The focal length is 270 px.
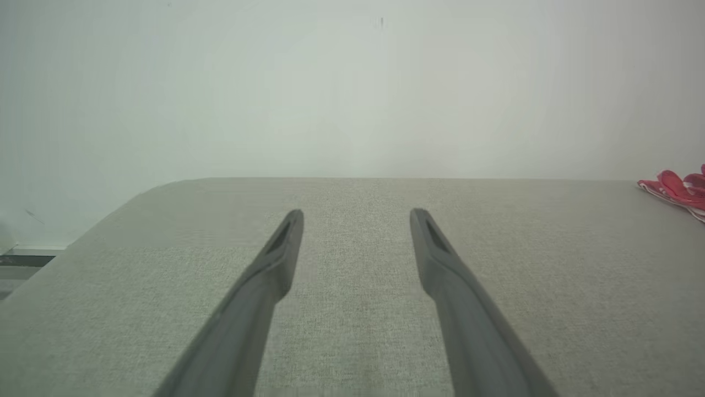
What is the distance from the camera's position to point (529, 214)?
344 millimetres

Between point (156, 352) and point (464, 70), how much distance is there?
25.22 inches

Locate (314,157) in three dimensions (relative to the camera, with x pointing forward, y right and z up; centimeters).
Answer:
(61.2, -8.8, 11.9)

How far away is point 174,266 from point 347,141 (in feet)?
1.406

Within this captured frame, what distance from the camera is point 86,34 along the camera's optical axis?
0.474 meters

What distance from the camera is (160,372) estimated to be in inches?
6.96

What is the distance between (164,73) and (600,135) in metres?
0.977

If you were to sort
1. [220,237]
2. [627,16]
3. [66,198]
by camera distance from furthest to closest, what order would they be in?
[66,198], [627,16], [220,237]

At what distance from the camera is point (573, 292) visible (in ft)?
0.767

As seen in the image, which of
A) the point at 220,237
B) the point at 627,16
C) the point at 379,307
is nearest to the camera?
the point at 379,307

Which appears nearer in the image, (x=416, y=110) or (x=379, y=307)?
(x=379, y=307)

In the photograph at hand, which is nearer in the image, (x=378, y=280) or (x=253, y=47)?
(x=378, y=280)

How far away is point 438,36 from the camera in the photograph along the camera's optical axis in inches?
19.93

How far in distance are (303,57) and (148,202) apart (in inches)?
14.86

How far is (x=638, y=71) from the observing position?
0.542 m

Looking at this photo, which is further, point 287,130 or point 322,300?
point 287,130

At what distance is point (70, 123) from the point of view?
54.8cm

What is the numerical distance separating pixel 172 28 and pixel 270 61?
0.613 feet

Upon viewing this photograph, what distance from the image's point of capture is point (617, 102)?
573mm

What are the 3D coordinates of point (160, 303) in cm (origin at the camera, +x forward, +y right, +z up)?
(22.3, -16.5, -8.1)

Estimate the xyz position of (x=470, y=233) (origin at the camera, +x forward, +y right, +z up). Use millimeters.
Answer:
(304, 135, -27)

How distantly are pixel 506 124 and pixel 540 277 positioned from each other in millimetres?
460

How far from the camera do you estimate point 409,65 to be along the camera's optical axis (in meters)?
0.529
